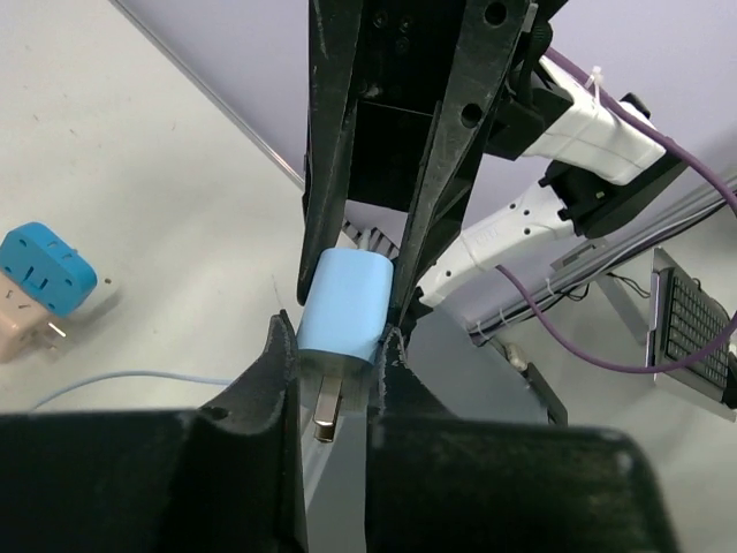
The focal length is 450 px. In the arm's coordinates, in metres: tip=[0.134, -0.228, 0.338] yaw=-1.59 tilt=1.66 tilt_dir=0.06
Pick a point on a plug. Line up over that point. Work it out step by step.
Plug: at (50, 271)
Where the gripper would land: (67, 549)
Gap right in the image ≈ -0.106 m
Gap up in the image ≈ 0.138 m
Image right, in the arm's axes = (cos(yaw), sin(yaw)) = (cos(-1.59), sin(-1.59)) = (-0.019, -1.000)
Image up, in the arm's axes = (-sin(yaw), cos(yaw)) = (1.000, -0.019)
Move = gap right · image right + gap up · image up = -0.106 · (-0.019, -1.000) + 0.138 · (1.000, -0.019) = (0.140, 0.103) m
Target = tip + move = (0.134, -0.228) + (0.140, 0.103) = (0.274, -0.125) m
Distance to move = √(0.140² + 0.103²) = 0.174 m
Lined up to begin with (within 0.02 m)? 0.174 ≥ 0.02, so no
